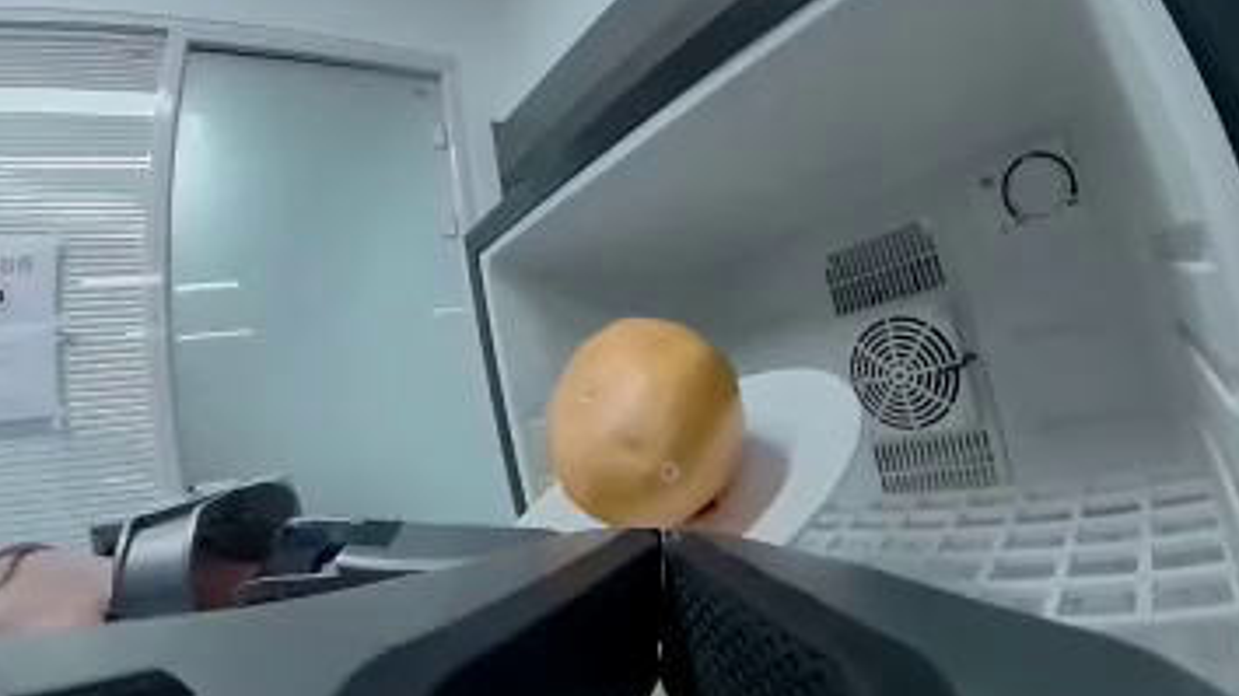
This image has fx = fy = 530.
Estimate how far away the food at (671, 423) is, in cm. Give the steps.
True span ≈ 6.1 cm
Endpoints: (551, 423), (743, 423)
Apparent span = 743 − 551 = 192 px
Depth = focal length × true span ÷ apparent span = 530 × 6.1 ÷ 192 = 16.8 cm
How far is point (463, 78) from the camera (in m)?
1.880
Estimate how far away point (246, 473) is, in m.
1.190
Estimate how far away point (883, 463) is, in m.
0.378
